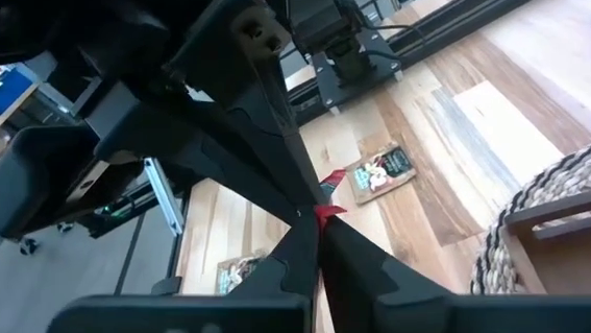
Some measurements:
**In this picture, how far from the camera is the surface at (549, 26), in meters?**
About 0.411 m.

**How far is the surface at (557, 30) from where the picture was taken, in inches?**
About 15.8 in.

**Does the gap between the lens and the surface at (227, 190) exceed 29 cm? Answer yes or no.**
Yes.

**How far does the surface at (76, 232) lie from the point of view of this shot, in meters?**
About 2.969 m.

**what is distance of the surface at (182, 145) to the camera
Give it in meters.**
About 0.117 m.

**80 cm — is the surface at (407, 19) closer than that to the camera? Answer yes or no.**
Yes.

